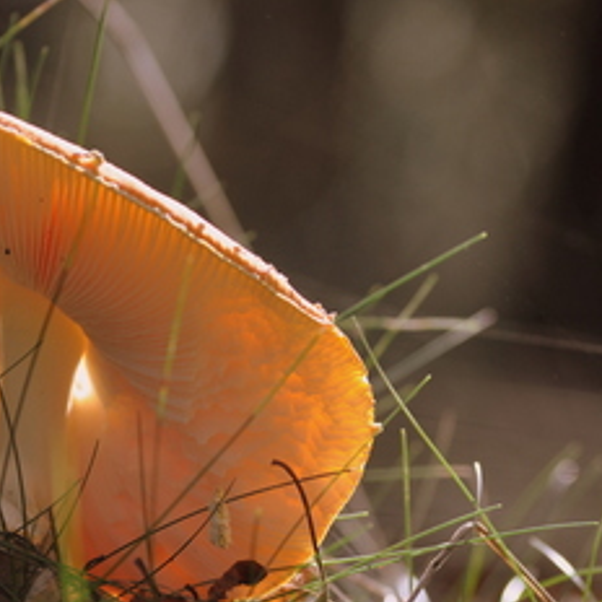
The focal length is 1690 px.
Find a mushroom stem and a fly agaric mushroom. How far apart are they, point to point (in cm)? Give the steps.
Mushroom stem: at (35, 416), depth ≈ 29.7 cm
Fly agaric mushroom: at (97, 341), depth ≈ 29.1 cm
Difference across the image ≈ 1.7 cm
Depth difference = 29.7 - 29.1 = 0.6 cm
Straight-line distance = √(difference across the image² + depth difference²) = √(1.7² + 0.6²) = 1.8 cm
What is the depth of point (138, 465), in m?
0.312
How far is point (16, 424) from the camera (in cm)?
28.7
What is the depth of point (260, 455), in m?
0.288
